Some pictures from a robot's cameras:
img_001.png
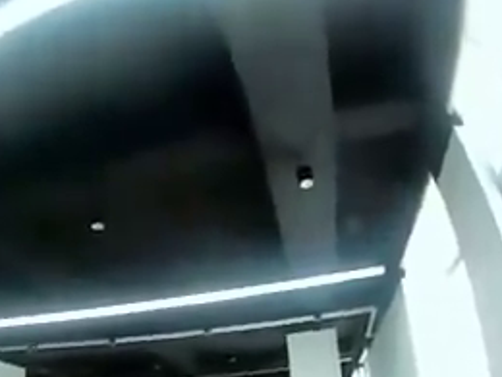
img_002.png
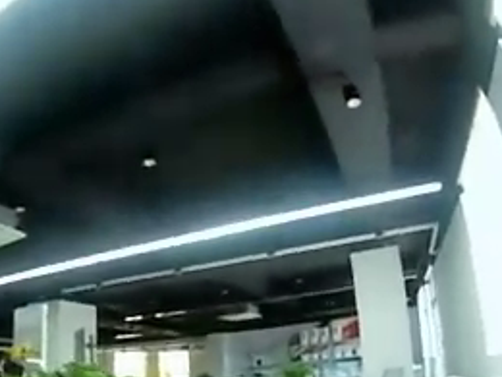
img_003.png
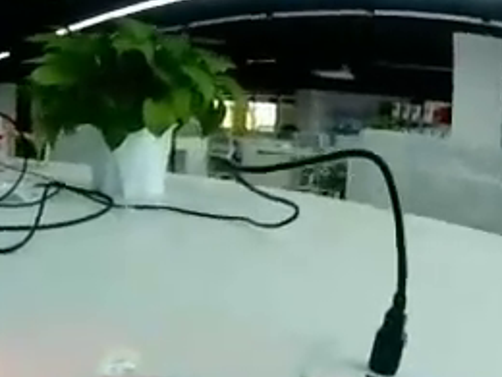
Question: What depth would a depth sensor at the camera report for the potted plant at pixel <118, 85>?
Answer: 0.59 m

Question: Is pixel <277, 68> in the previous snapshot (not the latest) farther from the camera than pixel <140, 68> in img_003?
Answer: yes

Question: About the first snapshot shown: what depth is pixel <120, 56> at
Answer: 2.06 m

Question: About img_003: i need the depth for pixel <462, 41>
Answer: 4.41 m

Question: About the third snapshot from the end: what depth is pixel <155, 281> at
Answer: 3.74 m

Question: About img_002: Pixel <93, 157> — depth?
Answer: 3.06 m

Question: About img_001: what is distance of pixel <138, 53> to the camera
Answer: 2.06 m

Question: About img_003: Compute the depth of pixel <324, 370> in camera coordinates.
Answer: 0.21 m

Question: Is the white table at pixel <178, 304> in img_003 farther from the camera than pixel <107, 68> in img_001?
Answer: no

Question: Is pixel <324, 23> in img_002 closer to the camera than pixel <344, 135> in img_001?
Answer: yes

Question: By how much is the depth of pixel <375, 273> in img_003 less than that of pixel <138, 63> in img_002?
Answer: 1.98 m

